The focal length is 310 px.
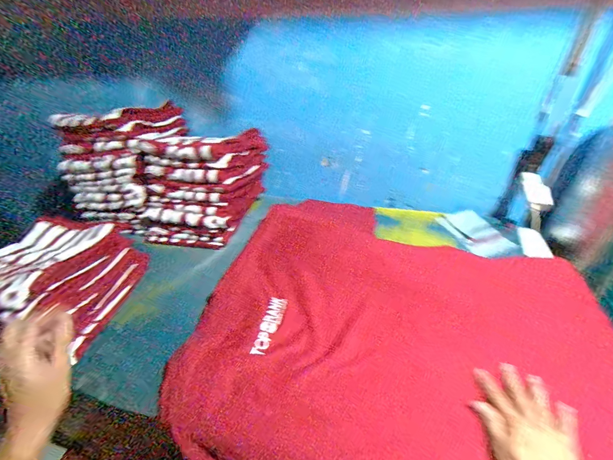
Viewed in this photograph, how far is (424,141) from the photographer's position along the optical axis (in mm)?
869

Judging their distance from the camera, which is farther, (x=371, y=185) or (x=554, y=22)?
(x=371, y=185)

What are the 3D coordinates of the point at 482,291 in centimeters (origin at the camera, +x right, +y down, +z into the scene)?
(41.6, 14.5, 73.8)

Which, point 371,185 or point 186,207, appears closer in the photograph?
point 186,207

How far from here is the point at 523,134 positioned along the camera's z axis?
77.0cm

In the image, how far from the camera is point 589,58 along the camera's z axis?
2.129 ft

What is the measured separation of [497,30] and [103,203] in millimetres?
1031

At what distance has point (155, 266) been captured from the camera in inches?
29.29

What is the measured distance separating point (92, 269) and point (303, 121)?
1.967ft

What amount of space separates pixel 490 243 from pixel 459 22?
522 mm

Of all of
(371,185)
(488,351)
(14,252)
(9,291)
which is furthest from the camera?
(371,185)

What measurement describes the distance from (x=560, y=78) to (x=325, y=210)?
596 millimetres

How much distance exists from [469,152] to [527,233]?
26.2 centimetres

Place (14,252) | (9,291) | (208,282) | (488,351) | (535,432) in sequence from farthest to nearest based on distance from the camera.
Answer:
(208,282) → (488,351) → (14,252) → (9,291) → (535,432)

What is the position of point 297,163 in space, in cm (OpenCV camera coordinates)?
(-2.5, -19.3, 90.3)

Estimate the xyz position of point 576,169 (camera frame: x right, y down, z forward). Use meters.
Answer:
(0.639, -0.143, 0.740)

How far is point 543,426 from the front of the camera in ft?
1.38

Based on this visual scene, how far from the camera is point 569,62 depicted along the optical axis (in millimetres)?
665

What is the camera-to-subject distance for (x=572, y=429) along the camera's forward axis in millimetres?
437

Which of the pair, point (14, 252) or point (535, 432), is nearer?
point (535, 432)

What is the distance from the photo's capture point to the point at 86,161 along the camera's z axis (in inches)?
29.30

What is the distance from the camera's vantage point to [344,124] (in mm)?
865

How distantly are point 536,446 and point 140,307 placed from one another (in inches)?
29.01
